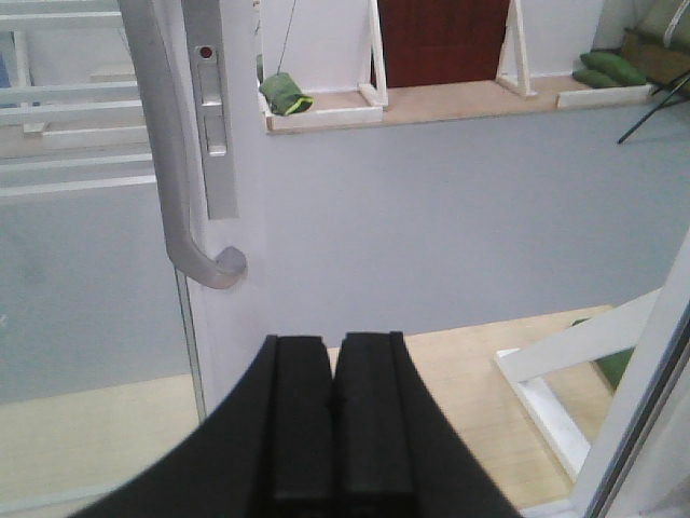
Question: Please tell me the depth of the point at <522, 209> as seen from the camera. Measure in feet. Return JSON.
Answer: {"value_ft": 6.8}

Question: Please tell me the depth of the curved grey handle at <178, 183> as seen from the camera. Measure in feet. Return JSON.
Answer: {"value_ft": 1.3}

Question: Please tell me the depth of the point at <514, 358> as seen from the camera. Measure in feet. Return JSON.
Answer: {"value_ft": 4.2}

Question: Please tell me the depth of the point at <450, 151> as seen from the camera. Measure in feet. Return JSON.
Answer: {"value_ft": 8.1}

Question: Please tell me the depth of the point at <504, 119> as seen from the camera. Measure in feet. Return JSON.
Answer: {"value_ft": 9.1}

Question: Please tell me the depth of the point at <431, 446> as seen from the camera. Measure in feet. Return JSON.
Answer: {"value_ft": 0.3}

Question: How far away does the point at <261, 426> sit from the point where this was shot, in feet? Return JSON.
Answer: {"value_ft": 0.3}

